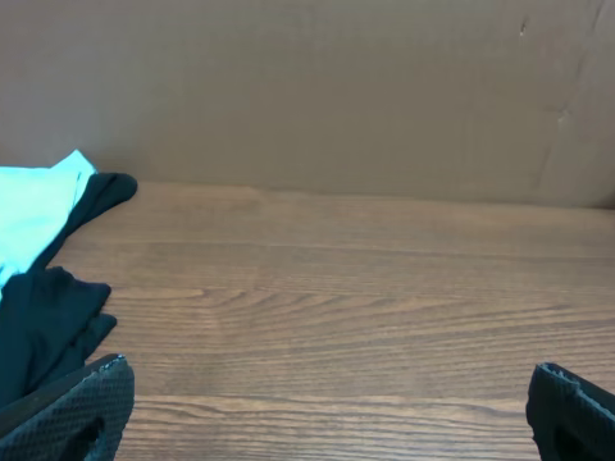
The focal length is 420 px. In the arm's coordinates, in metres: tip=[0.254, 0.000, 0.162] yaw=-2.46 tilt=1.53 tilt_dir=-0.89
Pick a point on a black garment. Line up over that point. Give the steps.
Black garment: at (37, 333)
Where the gripper would land: below the image
Error right in the image ≈ -0.195 m
Error up in the image ≈ 0.156 m
Image right, in the arm's axes = (cos(yaw), sin(yaw)) = (cos(-2.46), sin(-2.46)) = (-0.777, -0.630)
Image up, in the arm's axes = (-sin(yaw), cos(yaw)) = (0.630, -0.777)
Move = error right × image right + error up × image up = -0.195 × (-0.777, -0.630) + 0.156 × (0.630, -0.777) = (0.250, 0.002) m
Goal = tip + move = (0.254, 0.000) + (0.250, 0.002) = (0.504, 0.002) m
Distance to move = √(0.250² + 0.002²) = 0.250 m
Lined up before moving (within 0.02 m)? 0.250 ≥ 0.02, so no
